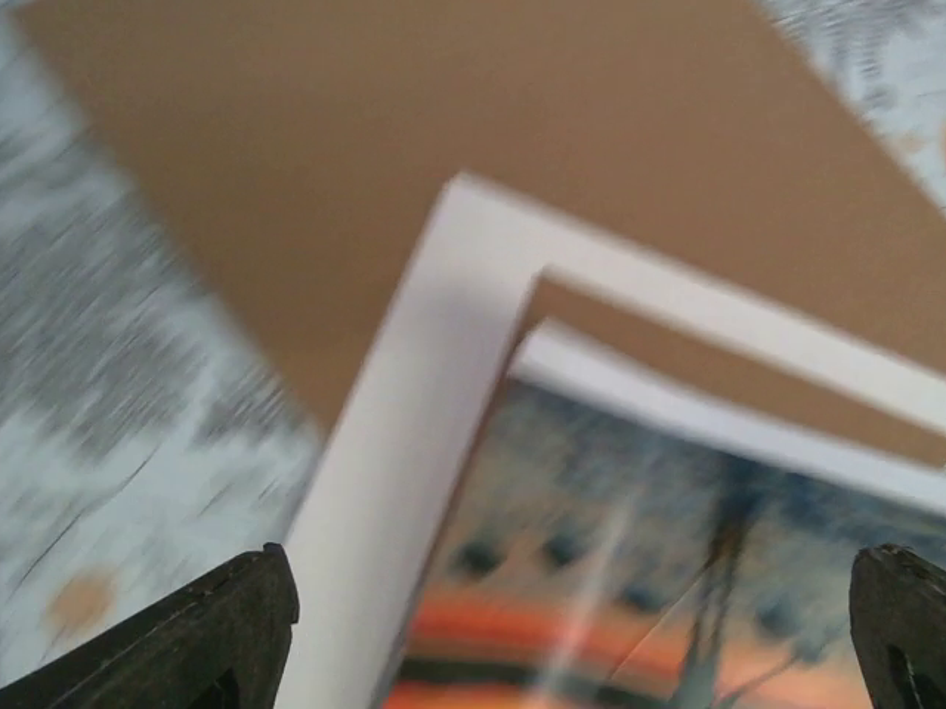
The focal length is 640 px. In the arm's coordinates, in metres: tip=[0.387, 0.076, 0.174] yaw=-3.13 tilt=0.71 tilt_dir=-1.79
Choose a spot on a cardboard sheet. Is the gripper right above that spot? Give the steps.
Cardboard sheet: at (294, 114)
Spot straight below the gripper: (499, 547)
Gap right in the picture ~ -0.089 m
Gap up in the picture ~ 0.181 m
Picture right, in the arm's axes = (cos(yaw), sin(yaw)) = (cos(-3.13), sin(-3.13)) = (-1.000, -0.012)
Picture up, in the arm's axes = (-sin(yaw), cos(yaw)) = (0.012, -1.000)
Move = gap right * picture right + gap up * picture up = -0.089 * (-1.000, -0.012) + 0.181 * (0.012, -1.000) = (0.091, -0.180) m
New position = tip + move = (0.387, 0.076) + (0.091, -0.180) = (0.478, -0.104) m
Distance to move = sqrt(0.091**2 + (-0.180)**2) = 0.202 m
Lined up (within 0.02 m)? 0.202 >= 0.02, so no
